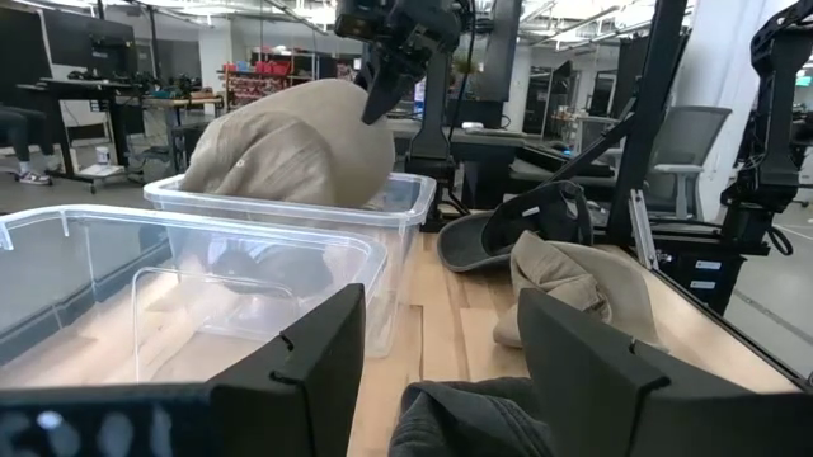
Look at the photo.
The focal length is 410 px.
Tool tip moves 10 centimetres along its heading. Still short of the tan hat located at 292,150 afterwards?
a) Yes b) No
a) Yes

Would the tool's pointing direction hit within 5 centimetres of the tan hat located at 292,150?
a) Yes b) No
b) No

